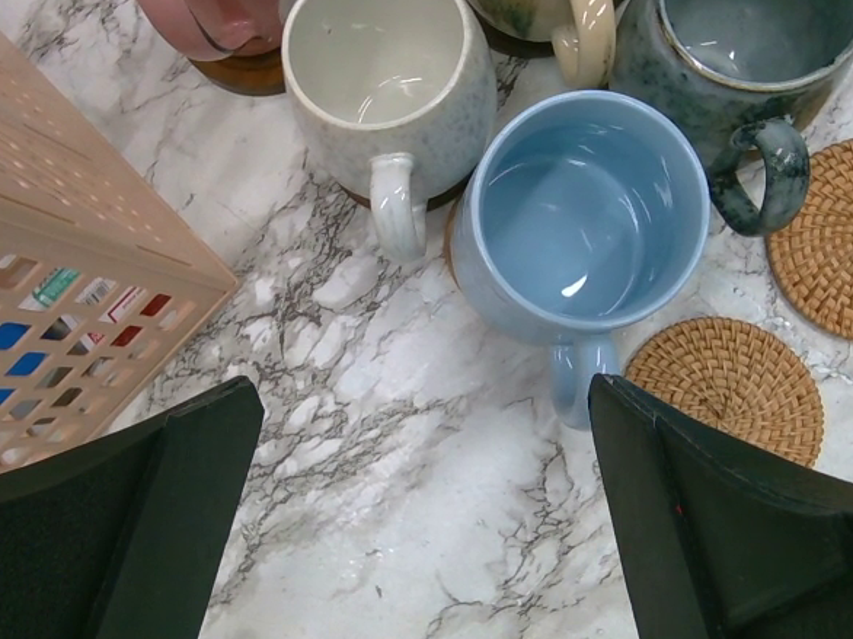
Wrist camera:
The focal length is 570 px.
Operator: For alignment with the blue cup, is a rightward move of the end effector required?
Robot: Yes
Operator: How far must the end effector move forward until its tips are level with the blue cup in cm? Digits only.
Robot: 13.9
